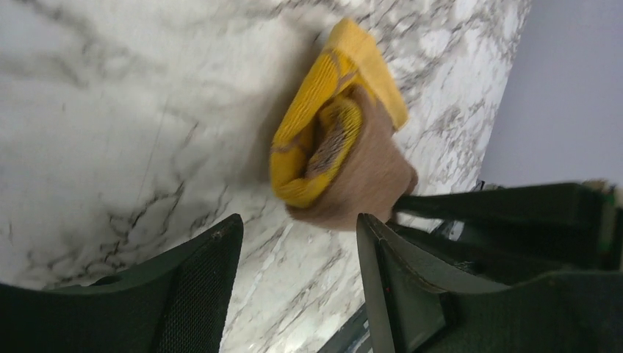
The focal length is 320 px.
Would the tool's pointing direction hit within 3.6 cm of the towel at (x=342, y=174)?
yes

